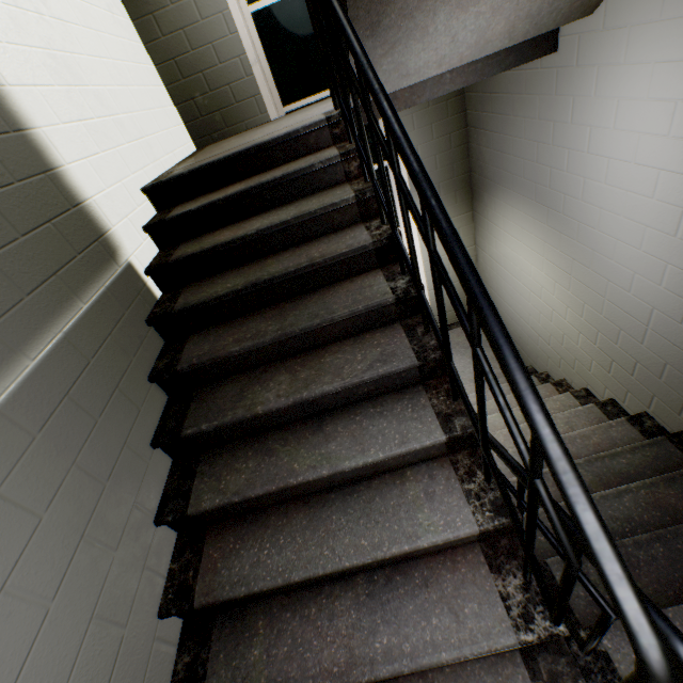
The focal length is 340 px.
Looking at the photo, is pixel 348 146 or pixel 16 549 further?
pixel 348 146

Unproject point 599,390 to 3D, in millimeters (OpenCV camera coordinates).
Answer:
(2351, 443, 3115)

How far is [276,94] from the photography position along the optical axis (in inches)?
146

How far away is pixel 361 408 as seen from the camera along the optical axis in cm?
166

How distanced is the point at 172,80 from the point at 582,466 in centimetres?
491

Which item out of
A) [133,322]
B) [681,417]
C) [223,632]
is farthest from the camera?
[681,417]

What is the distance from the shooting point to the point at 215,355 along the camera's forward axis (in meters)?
1.77

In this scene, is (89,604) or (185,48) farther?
(185,48)

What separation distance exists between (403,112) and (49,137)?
340 cm

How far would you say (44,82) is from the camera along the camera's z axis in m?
1.75

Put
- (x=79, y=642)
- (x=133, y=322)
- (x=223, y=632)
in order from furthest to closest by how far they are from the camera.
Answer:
(x=133, y=322) > (x=223, y=632) > (x=79, y=642)

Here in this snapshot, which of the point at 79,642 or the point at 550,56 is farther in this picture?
the point at 550,56

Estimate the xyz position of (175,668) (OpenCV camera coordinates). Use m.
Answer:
(-0.67, 1.33, 1.39)

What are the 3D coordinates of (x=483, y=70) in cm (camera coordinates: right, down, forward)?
(99, -187, 236)

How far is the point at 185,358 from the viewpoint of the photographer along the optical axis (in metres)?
1.83

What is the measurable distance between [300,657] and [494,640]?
71cm

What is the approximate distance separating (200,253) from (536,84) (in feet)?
9.32

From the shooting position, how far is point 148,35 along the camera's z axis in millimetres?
3201

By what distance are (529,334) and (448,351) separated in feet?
10.9

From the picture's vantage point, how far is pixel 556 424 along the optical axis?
2941 millimetres

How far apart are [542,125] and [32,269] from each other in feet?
11.3

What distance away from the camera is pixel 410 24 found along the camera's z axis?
5.23ft

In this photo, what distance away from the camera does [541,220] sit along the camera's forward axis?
3.14m
